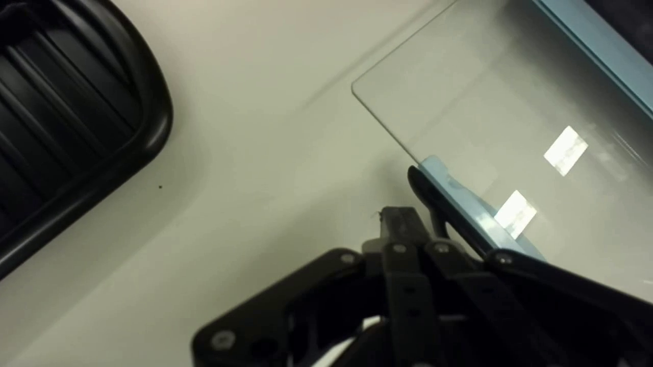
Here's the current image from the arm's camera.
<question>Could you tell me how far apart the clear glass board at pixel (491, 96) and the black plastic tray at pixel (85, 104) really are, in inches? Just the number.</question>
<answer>9.7</answer>
